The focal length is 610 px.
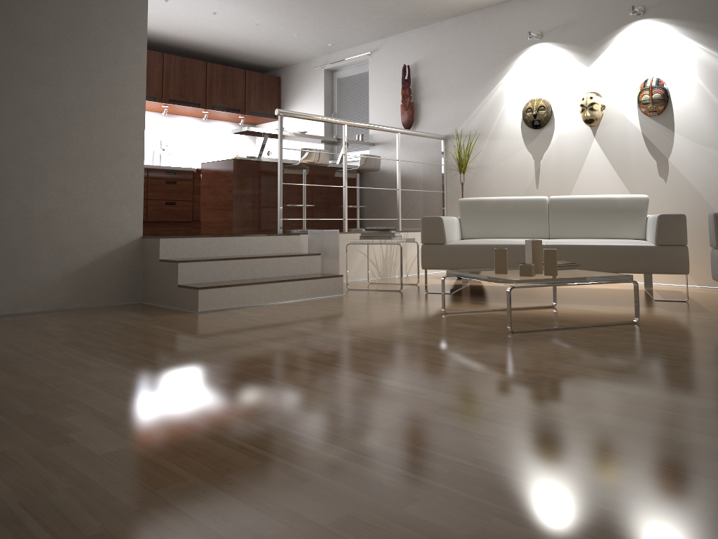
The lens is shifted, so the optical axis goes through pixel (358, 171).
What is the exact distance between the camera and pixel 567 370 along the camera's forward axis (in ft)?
7.17

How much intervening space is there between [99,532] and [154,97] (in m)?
7.01

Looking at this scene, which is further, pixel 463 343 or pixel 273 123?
pixel 273 123

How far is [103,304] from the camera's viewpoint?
4027mm

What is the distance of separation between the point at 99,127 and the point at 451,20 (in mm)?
4144

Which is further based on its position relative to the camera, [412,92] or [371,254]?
[412,92]

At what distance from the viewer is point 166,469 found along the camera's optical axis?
1329 mm

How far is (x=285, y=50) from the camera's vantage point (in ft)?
26.4

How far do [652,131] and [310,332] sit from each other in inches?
147

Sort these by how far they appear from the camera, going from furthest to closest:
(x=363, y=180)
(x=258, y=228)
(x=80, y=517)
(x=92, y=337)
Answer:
(x=363, y=180) → (x=258, y=228) → (x=92, y=337) → (x=80, y=517)

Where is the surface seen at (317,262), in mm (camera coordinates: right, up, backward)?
(-315, -697, -4711)

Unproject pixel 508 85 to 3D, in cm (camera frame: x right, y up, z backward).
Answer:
(153, 88, -628)

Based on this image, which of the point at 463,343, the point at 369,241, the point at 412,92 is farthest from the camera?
the point at 412,92

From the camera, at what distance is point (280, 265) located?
4.46 metres

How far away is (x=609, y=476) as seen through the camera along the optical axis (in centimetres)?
128

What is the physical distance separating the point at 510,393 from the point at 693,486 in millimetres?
709

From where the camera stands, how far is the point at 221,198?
644cm

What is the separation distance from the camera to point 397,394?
1895mm

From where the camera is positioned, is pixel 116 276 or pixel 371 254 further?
pixel 371 254

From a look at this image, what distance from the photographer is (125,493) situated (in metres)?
1.21

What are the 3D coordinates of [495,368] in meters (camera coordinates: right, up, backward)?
(0.50, -0.72, -2.23)

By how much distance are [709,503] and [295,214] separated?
5.87 m

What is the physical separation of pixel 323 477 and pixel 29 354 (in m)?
1.80
